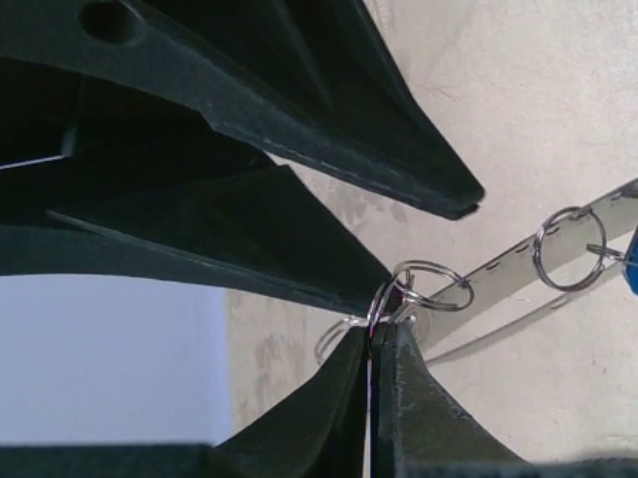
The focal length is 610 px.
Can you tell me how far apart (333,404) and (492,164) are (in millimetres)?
312

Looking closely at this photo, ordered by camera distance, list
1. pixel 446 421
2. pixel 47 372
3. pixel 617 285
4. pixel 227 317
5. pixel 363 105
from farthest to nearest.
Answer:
pixel 227 317 > pixel 47 372 > pixel 617 285 > pixel 363 105 > pixel 446 421

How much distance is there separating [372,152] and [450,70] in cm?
31.1

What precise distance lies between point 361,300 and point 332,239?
0.020m

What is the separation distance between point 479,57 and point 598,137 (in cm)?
10.9

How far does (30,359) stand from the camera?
66.5 cm

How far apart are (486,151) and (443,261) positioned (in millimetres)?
82

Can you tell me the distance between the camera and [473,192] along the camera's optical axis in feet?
0.433

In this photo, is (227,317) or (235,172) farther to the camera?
(227,317)

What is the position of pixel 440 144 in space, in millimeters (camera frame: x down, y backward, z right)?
(-22, -138, 28)

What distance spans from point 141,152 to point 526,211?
10.05 inches

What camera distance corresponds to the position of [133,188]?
0.154 metres

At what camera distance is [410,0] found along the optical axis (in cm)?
44.6

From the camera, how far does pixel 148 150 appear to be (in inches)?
6.50

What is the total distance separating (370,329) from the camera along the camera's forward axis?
139 millimetres

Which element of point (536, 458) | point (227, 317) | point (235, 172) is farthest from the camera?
point (227, 317)

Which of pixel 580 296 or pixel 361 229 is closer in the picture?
pixel 580 296

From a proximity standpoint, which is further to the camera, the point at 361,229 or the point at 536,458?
the point at 361,229

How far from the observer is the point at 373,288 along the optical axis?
157 millimetres

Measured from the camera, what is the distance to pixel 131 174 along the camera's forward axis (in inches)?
6.17

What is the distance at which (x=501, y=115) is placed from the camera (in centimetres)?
37.1

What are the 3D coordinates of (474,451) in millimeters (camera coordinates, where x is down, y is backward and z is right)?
(26, -72, 19)

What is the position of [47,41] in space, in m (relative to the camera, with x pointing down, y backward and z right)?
(-0.033, -0.110, -0.045)
